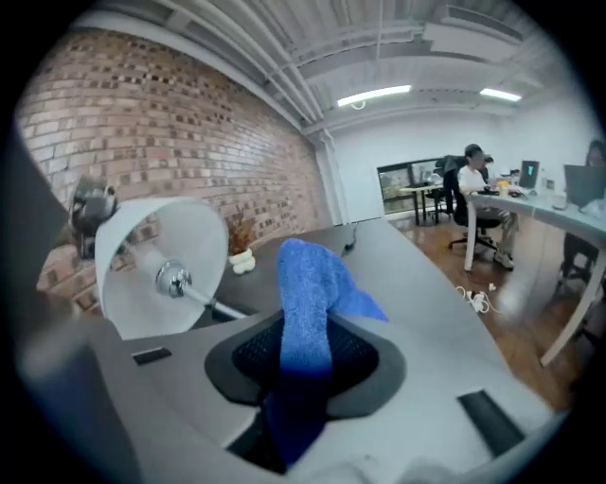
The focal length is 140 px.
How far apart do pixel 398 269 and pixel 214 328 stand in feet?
1.221

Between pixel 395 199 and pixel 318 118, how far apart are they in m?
2.730

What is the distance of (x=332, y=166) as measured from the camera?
3.256 metres

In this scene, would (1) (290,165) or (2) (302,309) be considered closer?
(2) (302,309)

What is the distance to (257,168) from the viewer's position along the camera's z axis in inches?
46.77

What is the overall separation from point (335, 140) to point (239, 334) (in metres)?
4.051

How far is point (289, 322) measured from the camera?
86 mm

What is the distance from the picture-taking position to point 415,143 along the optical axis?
2510 mm

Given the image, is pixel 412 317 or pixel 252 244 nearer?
pixel 412 317

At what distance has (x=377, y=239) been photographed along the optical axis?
0.520m

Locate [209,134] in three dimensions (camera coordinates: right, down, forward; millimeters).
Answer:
(-631, -714, 723)

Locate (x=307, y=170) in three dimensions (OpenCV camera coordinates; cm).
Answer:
(7.0, -133.2, 254.6)

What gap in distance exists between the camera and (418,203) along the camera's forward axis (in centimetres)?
276.3

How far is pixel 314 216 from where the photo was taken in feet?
8.255

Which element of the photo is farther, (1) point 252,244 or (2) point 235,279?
(1) point 252,244

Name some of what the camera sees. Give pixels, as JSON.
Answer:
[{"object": "white lamp", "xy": [156, 266]}]

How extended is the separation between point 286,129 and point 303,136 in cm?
96.8

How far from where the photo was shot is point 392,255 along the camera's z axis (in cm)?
37.7
